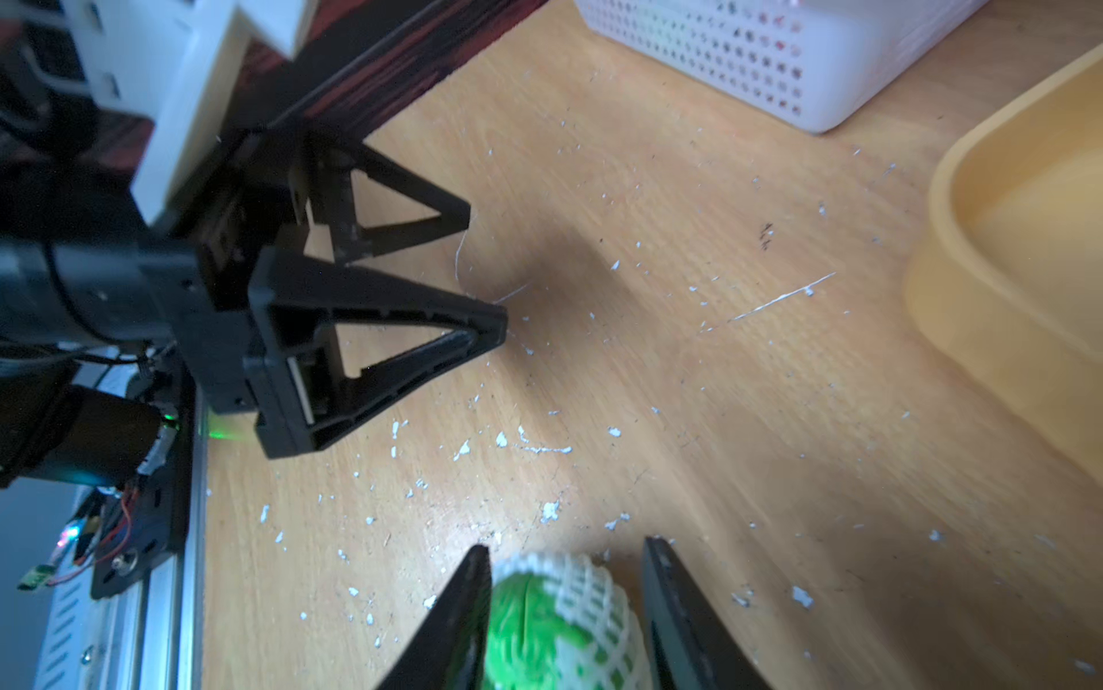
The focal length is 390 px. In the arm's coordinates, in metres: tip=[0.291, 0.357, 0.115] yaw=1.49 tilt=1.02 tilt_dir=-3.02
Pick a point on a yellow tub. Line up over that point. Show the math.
Yellow tub: pixel (1005, 202)
Where the gripper would land: (628, 570)
Error right in the image ≈ 0.202 m
Error up in the image ≈ 0.151 m
Image right, in the arm's axes = (cos(yaw), sin(yaw)) = (cos(1.49), sin(1.49)) = (0.081, 0.997)
Image up, in the arm's axes = (-sin(yaw), cos(yaw)) = (-0.997, 0.081)
Move = error right × image right + error up × image up = 0.202 × (0.081, 0.997) + 0.151 × (-0.997, 0.081) = (-0.134, 0.214) m
New position = tip + move = (0.291, 0.357) + (-0.134, 0.214) = (0.157, 0.571) m
Distance to move = √((-0.134)² + 0.214²) = 0.252 m
Lined up before moving (within 0.02 m)? 0.252 ≥ 0.02, so no
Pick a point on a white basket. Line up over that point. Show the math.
White basket: pixel (806, 58)
Where the gripper would land: (628, 570)
Error right in the image ≈ 0.125 m
Error up in the image ≈ 0.229 m
Image right, in the arm's axes = (cos(yaw), sin(yaw)) = (cos(1.49), sin(1.49)) = (0.081, 0.997)
Image up, in the arm's axes = (-sin(yaw), cos(yaw)) = (-0.997, 0.081)
Move = error right × image right + error up × image up = 0.125 × (0.081, 0.997) + 0.229 × (-0.997, 0.081) = (-0.218, 0.143) m
New position = tip + move = (0.291, 0.357) + (-0.218, 0.143) = (0.073, 0.500) m
Distance to move = √((-0.218)² + 0.143²) = 0.261 m
Lined up before moving (within 0.02 m)? 0.261 ≥ 0.02, so no
